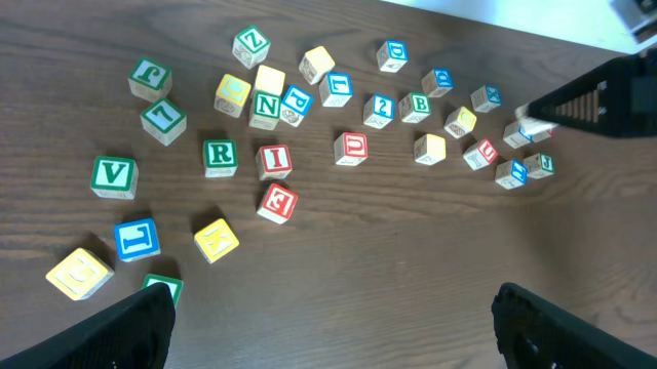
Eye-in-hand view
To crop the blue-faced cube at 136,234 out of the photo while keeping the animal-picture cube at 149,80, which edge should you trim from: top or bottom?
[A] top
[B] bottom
B
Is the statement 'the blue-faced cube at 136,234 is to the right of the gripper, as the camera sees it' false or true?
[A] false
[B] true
A
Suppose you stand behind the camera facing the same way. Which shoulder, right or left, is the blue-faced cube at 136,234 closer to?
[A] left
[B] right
A
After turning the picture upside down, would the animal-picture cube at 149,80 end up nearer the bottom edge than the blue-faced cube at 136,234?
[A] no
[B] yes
B
